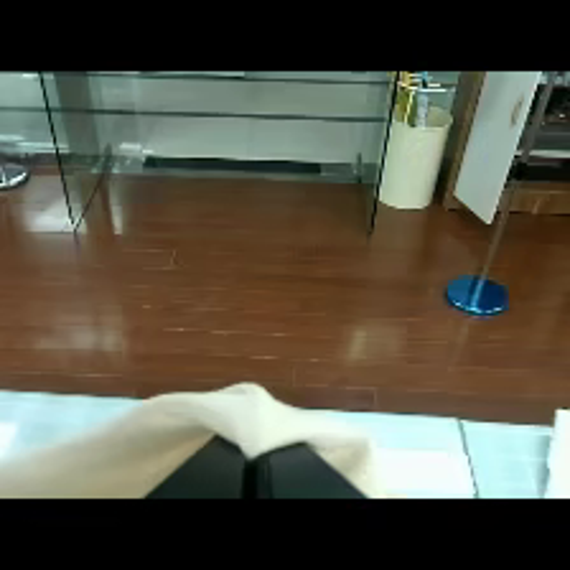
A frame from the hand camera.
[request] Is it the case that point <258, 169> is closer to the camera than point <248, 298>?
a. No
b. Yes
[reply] a
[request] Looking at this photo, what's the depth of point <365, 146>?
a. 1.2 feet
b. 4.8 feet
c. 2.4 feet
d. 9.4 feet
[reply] b
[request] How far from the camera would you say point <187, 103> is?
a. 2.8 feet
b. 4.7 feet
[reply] b
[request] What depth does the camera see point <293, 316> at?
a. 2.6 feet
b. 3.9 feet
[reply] b
